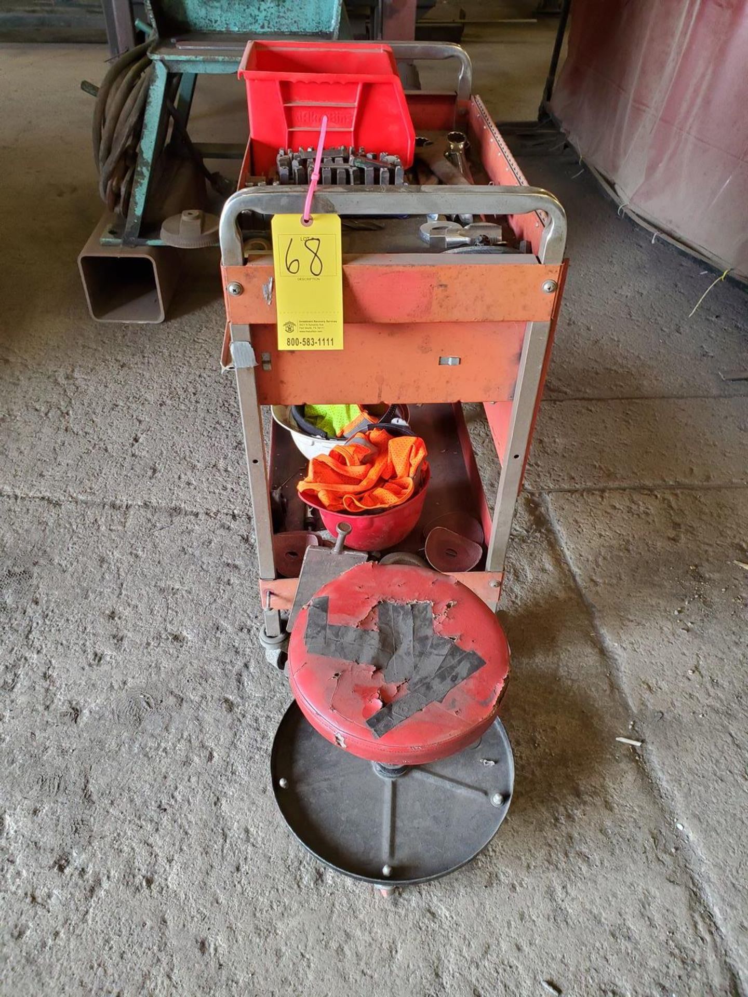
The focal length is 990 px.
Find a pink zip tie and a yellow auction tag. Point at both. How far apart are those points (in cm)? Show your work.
Pink zip tie: at (315, 171), depth ≈ 112.3 cm
Yellow auction tag: at (308, 282), depth ≈ 115.7 cm
Difference across the image ≈ 12.0 cm
Depth difference = 115.7 - 112.3 = 3.4 cm
Straight-line distance = √(difference across the image² + depth difference²) = √(12.0² + 3.4²) = 12.5 cm
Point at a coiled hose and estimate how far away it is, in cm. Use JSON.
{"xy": [120, 124], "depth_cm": 221.2}
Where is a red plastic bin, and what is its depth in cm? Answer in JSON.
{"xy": [322, 93], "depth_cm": 146.9}
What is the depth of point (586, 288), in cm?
261.6
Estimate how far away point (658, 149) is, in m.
2.654
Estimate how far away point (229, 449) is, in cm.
199.9
